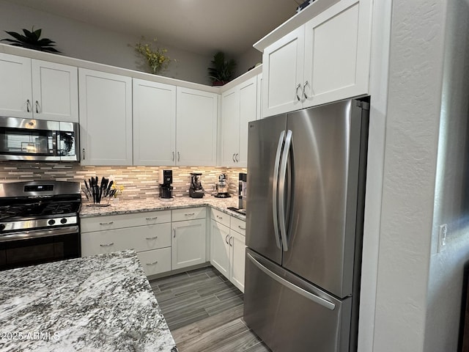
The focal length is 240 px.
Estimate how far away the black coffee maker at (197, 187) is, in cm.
335.4
